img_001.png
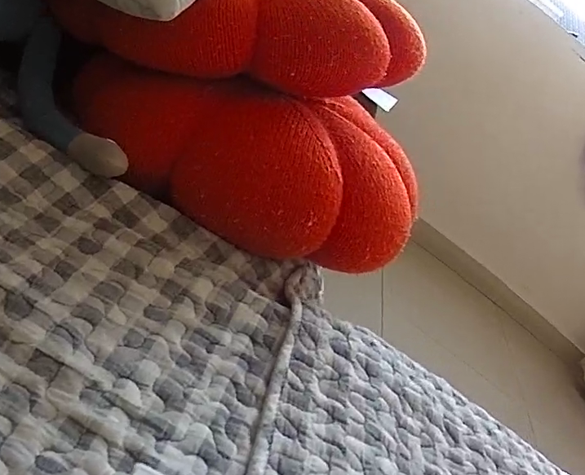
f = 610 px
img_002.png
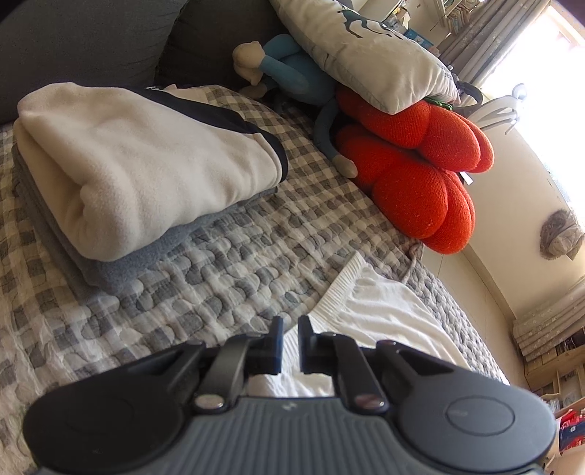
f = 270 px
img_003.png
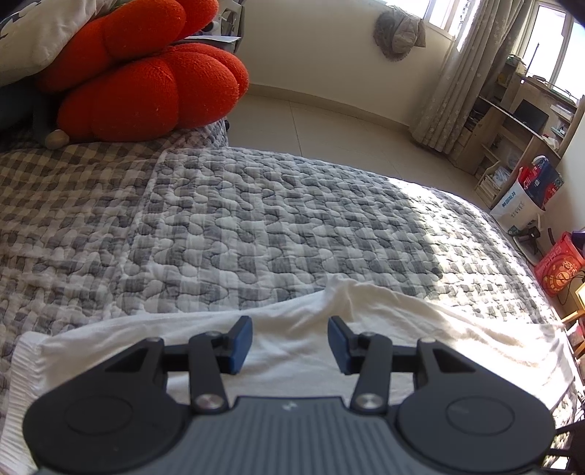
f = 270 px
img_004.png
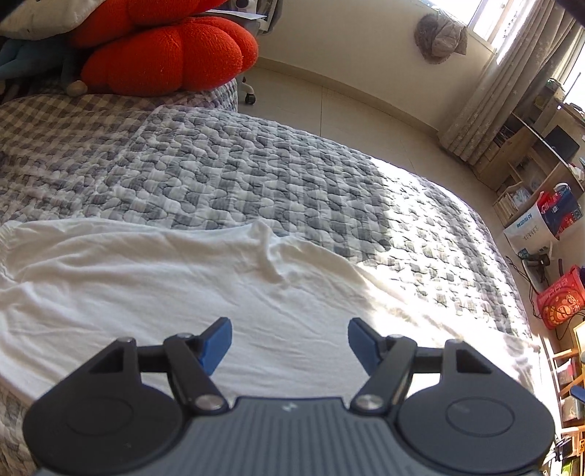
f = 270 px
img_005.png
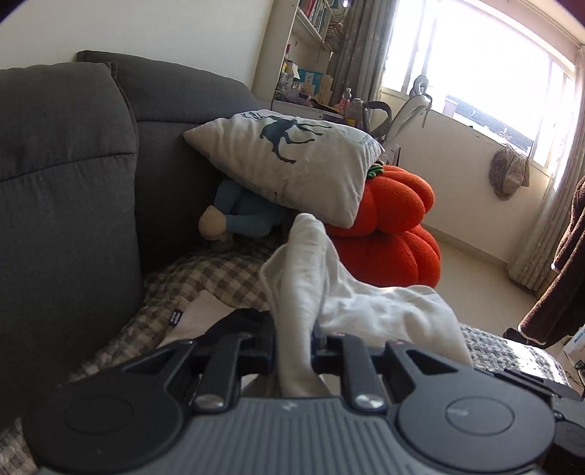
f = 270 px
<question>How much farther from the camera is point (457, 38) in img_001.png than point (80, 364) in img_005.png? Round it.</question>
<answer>1.9 m</answer>
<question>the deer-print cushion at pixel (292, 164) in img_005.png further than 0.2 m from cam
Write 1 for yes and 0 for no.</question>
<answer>1</answer>
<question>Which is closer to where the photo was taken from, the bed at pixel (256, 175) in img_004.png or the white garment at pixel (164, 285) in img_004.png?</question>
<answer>The white garment</answer>
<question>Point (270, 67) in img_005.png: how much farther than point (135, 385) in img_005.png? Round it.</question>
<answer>Around 1.0 m</answer>
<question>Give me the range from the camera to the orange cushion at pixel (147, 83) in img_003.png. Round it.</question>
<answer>Around 0.3 m</answer>
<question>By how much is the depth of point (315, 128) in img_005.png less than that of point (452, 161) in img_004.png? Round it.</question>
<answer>1.3 m</answer>
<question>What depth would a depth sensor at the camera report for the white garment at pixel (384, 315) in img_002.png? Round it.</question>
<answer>Around 0.3 m</answer>
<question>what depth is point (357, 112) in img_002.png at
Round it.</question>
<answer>Around 0.5 m</answer>
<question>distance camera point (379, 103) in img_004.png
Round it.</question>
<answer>Around 1.9 m</answer>
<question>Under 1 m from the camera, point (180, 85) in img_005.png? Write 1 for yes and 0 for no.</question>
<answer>1</answer>
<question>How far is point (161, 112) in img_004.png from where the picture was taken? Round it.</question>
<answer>Around 0.3 m</answer>
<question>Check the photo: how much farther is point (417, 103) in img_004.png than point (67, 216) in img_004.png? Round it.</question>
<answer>Around 1.6 m</answer>
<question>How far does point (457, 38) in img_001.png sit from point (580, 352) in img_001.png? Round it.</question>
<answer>Around 1.4 m</answer>
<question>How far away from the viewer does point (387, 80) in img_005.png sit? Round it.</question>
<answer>Around 1.8 m</answer>
